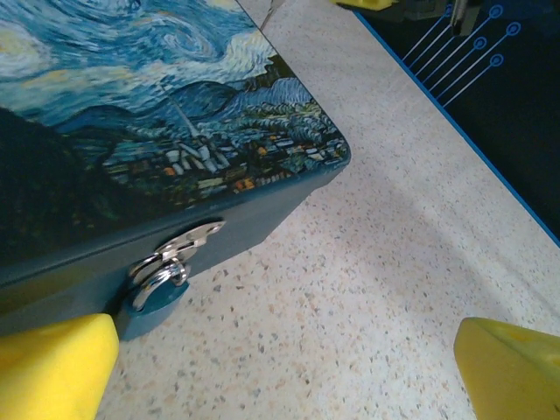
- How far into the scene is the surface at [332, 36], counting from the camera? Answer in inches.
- Estimated at 17.6 in.
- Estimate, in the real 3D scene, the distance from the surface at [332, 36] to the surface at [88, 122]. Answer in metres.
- roughly 0.433 m
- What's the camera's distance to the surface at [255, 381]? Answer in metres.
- 0.147 m from the camera.
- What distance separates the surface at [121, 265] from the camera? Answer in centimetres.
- 8.1 cm, roughly.
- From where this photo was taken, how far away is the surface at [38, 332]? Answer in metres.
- The camera is 0.078 m from the surface at [38, 332].
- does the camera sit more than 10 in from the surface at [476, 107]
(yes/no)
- yes
